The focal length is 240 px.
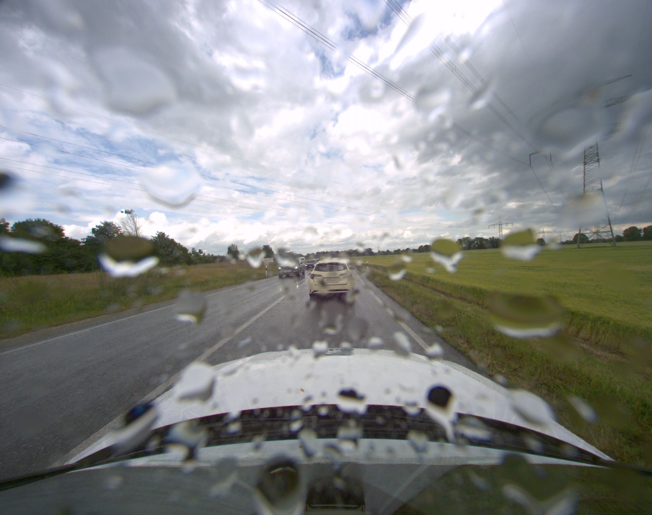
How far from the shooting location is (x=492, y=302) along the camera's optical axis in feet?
30.9

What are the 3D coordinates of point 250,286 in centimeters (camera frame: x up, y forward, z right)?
(-176, 1411, -463)

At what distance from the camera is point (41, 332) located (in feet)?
9.31

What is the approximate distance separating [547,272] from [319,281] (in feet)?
67.4

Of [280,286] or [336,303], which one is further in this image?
[280,286]

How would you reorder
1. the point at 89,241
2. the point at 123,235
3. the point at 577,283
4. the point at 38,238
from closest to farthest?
the point at 577,283 → the point at 38,238 → the point at 89,241 → the point at 123,235

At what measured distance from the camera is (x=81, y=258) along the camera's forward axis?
5001 centimetres

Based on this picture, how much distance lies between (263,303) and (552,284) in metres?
13.8

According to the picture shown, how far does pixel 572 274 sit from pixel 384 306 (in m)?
17.8

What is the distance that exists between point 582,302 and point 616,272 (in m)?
15.1

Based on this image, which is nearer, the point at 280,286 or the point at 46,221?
the point at 280,286

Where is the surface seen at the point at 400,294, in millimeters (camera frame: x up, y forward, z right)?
(-1427, 9106, 2595)

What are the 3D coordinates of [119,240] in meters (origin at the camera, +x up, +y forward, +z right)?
(4.17, 67.06, -57.94)

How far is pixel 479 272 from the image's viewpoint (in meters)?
20.7

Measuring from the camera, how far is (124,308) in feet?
27.6

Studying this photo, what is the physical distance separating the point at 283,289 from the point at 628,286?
631 inches

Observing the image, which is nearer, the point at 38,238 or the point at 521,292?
the point at 521,292

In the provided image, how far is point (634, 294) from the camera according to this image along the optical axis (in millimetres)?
8923

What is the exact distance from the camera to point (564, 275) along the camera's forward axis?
1642 centimetres

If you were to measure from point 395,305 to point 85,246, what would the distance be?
257ft

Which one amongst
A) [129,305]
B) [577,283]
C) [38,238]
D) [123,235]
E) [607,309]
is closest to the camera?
[607,309]

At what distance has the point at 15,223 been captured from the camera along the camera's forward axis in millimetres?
46050

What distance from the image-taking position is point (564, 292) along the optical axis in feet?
31.7
